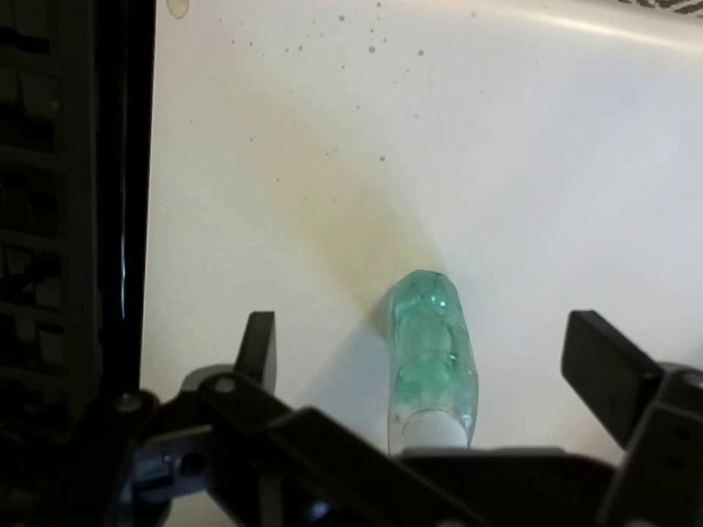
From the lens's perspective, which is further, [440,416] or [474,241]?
[474,241]

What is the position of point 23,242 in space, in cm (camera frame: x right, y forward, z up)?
(-20.8, 32.9, 1.3)

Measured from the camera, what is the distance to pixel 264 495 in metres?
0.097

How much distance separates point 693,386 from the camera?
11.7cm

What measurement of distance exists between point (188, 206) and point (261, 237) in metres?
0.049

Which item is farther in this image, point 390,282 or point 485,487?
point 390,282

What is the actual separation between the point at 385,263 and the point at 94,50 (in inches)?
7.90

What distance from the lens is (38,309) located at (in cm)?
34.2

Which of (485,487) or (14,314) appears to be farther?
(14,314)

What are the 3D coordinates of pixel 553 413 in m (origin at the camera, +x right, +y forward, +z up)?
(0.137, 0.375, -0.102)

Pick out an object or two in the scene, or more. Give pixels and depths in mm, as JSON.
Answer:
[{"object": "soap bottle", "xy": [433, 350], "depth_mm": 269}]

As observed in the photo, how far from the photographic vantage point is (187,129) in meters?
0.310

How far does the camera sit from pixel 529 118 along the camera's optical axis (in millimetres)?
296

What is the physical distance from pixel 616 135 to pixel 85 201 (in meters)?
0.298

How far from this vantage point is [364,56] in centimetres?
28.8

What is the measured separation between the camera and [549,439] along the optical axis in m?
0.386

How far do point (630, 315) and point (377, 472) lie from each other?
0.306 meters

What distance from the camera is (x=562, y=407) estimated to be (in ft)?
1.225
